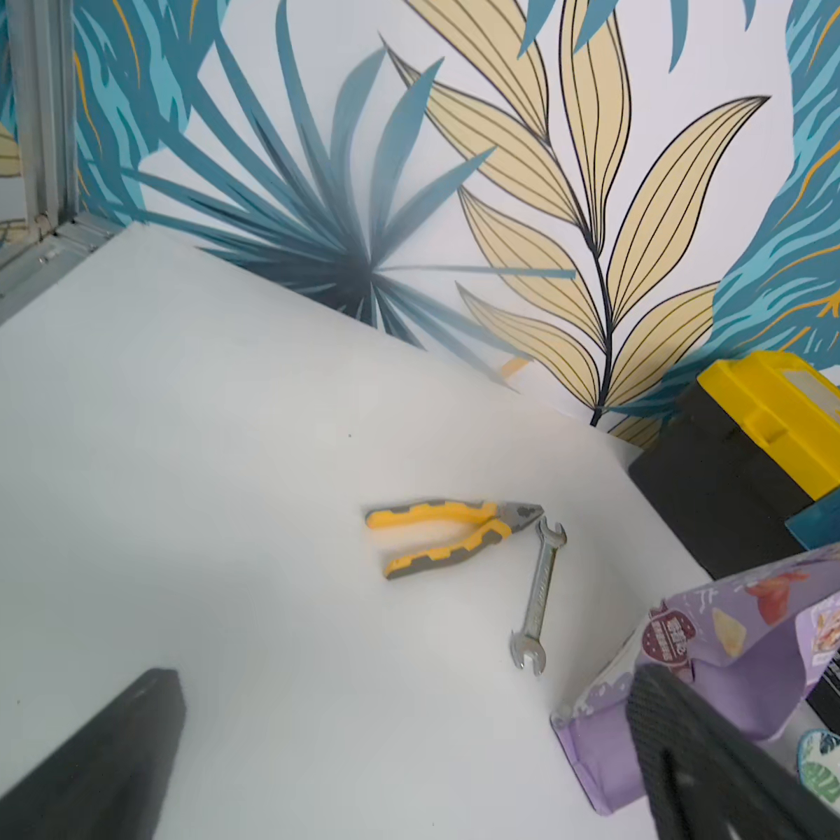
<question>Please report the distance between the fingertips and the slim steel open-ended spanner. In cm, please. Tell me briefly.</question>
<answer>The slim steel open-ended spanner sits 31.8 cm from the gripper's fingertips.</answer>
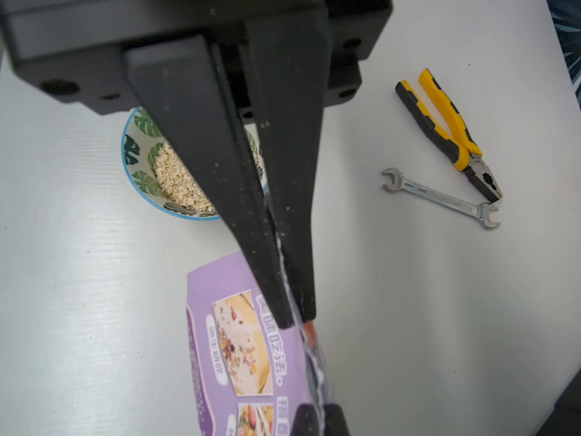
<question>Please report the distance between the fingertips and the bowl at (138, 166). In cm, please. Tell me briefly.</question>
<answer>The bowl at (138, 166) sits 24.5 cm from the gripper's fingertips.</answer>
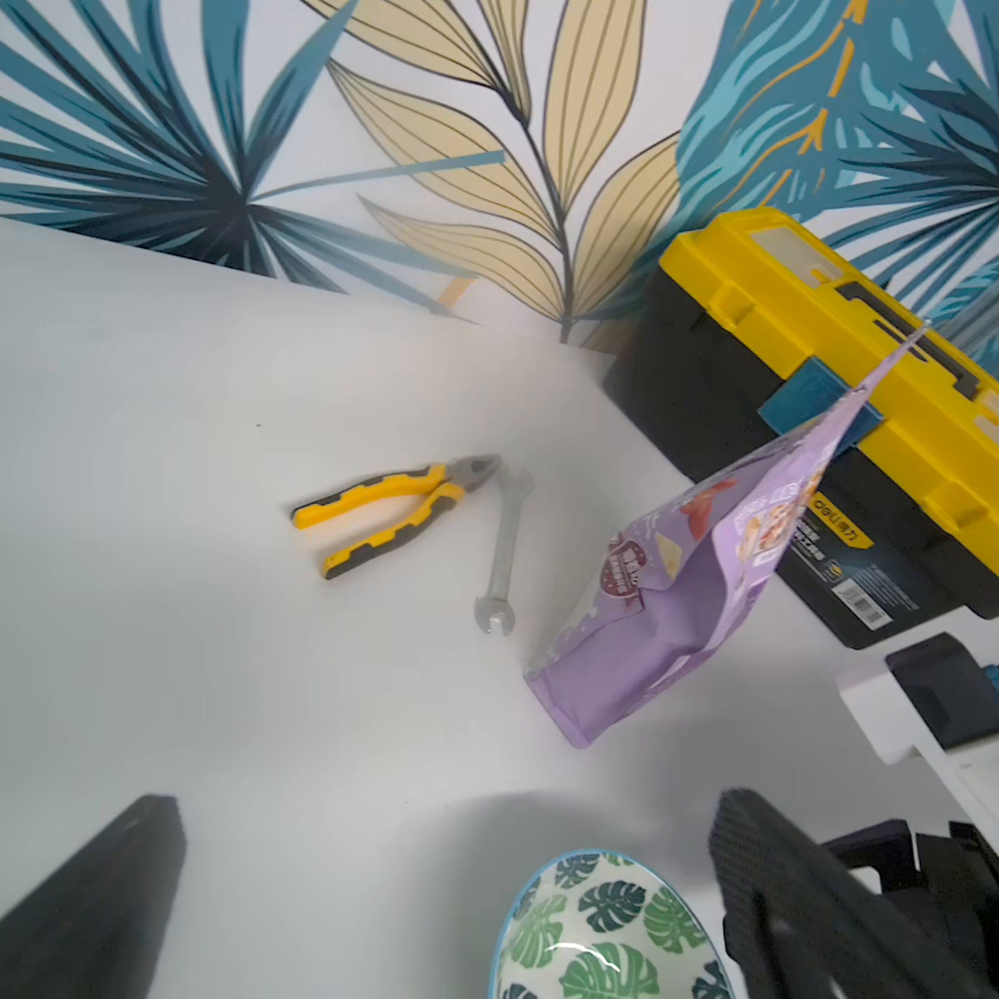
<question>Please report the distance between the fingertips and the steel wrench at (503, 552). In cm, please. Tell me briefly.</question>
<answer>The steel wrench at (503, 552) sits 32.3 cm from the gripper's fingertips.</answer>
